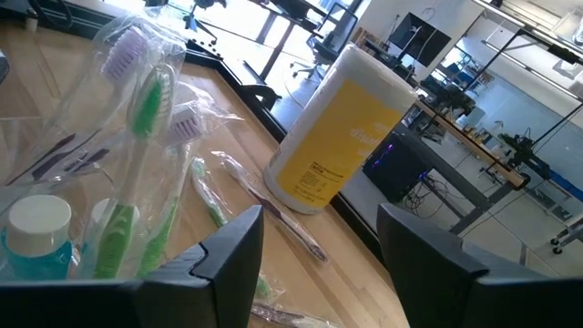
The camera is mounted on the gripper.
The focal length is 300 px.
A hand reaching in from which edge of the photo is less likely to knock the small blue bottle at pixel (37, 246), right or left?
right
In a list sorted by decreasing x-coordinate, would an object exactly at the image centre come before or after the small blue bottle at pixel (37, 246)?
before
